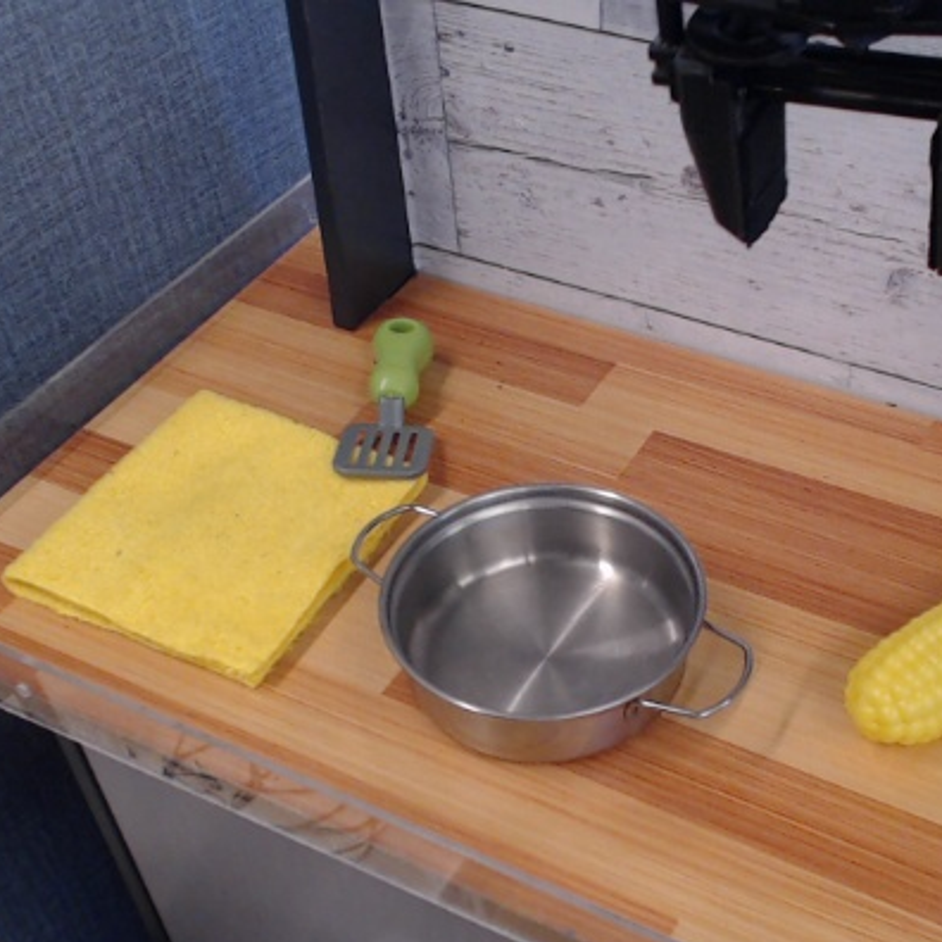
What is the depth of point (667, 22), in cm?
34.0
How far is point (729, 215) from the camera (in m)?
0.365
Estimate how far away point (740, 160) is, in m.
0.350
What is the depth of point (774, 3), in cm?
31.6
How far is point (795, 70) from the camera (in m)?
0.332
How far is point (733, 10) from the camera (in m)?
0.322
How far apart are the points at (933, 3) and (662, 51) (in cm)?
6.8
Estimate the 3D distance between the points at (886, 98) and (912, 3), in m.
0.024
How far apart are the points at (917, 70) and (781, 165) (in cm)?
5.8
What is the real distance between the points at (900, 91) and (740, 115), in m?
0.039
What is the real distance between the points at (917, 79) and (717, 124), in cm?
4.8
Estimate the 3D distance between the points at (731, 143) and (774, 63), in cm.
2.1
